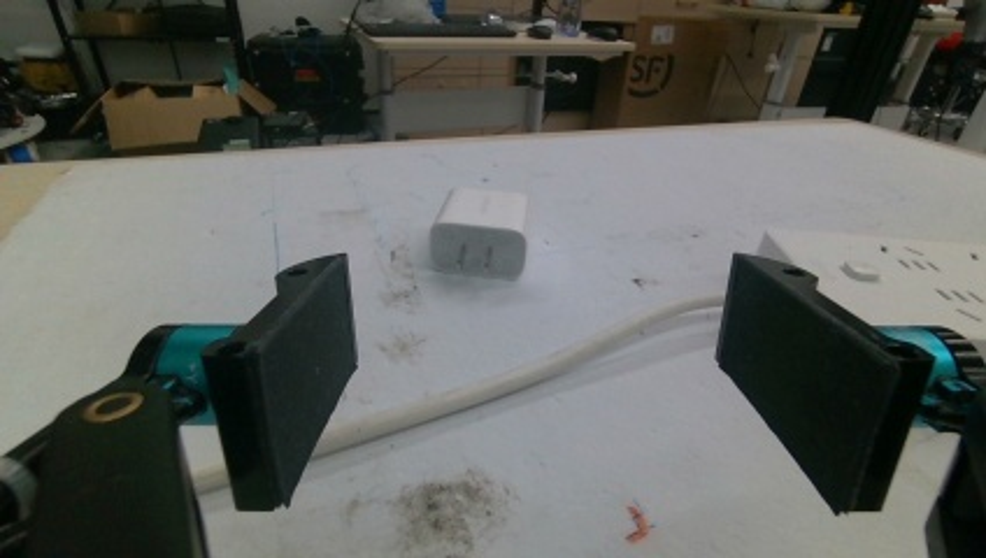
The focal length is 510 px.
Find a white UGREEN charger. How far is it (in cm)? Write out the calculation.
Pixel: (480, 222)
Opposite edges: (431, 228), (524, 237)
Apparent size = √((524 - 431)² + (237 - 228)²) = 93 px
Actual size ≈ 4.4 cm
Distance = focal length · actual size / apparent size = 510 · 4.4 / 93 = 24.1 cm
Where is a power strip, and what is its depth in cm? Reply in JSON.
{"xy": [901, 282], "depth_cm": 21.3}
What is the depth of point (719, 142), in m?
0.494
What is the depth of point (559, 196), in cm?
35.2
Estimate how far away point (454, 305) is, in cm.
23.4
